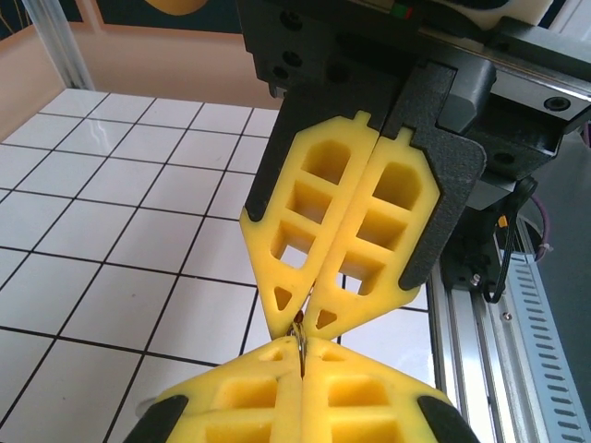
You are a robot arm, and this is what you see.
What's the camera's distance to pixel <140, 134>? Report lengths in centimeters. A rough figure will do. 64 centimeters
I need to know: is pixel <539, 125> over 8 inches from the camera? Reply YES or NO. NO
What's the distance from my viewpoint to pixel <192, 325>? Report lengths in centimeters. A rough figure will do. 40 centimeters
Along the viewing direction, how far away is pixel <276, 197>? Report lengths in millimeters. 97 millimeters
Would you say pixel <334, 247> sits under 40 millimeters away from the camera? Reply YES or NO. NO
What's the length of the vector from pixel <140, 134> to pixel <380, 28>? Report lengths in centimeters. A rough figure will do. 63 centimeters
